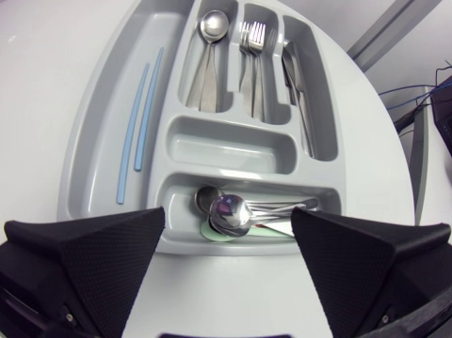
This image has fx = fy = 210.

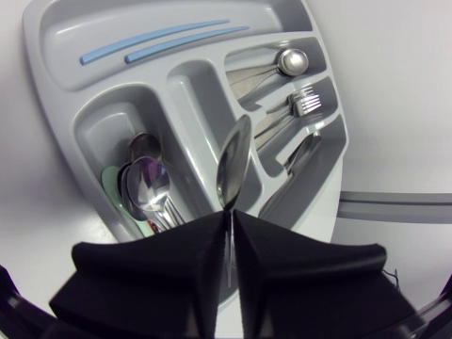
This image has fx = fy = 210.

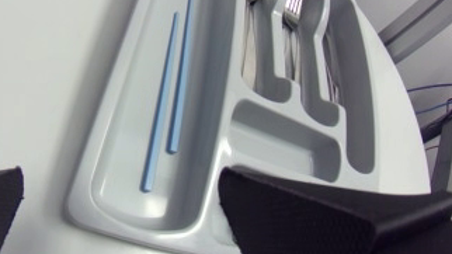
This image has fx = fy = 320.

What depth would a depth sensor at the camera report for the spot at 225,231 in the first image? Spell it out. one hundred eighty-five millimetres
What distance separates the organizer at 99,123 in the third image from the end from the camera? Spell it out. one hundred ninety-two millimetres
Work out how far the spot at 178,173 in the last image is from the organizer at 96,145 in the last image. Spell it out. seventy-seven millimetres
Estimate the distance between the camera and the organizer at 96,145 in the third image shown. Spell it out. one hundred eighty-one millimetres
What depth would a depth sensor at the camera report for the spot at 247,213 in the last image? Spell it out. one hundred one millimetres
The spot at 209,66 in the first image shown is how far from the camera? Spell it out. two hundred fifty-six millimetres
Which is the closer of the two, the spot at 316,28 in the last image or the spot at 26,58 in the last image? the spot at 26,58 in the last image
